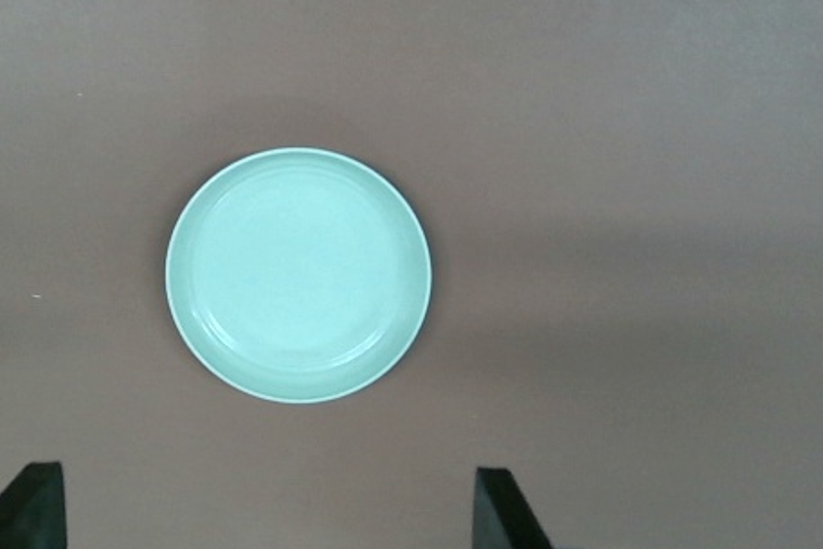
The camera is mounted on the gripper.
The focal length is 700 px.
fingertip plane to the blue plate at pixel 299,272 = 37.7 cm
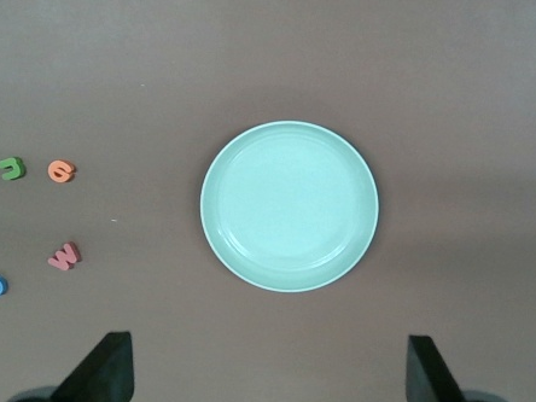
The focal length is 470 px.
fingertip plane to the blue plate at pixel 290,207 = 37.7 cm
